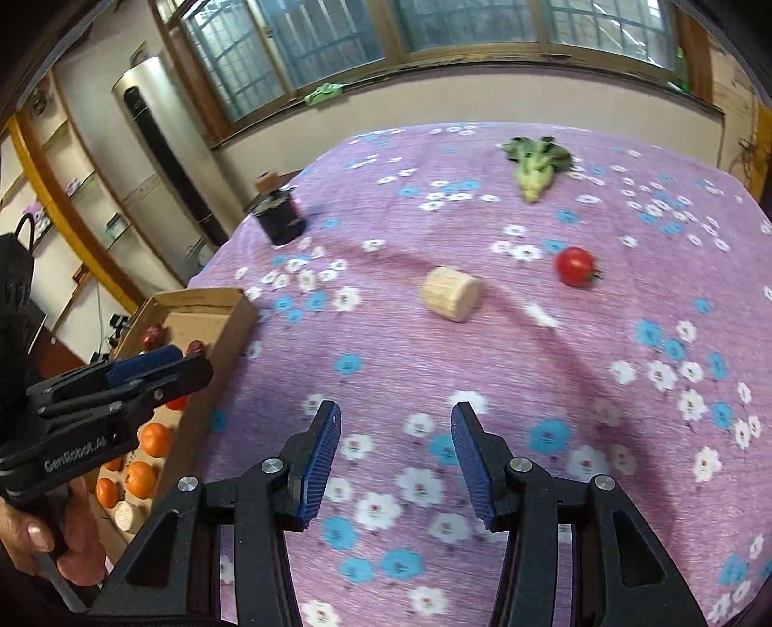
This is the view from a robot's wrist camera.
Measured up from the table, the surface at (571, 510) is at 3.1 in.
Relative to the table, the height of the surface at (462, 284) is 1.2 in.
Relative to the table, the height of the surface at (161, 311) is 0.9 in.
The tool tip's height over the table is 1.8 in.
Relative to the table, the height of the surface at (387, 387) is 0.0 in.
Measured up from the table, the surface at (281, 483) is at 3.8 in.
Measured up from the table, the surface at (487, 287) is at 0.6 in.
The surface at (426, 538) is 0.0 in above the table.
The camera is 6.6 in above the table.
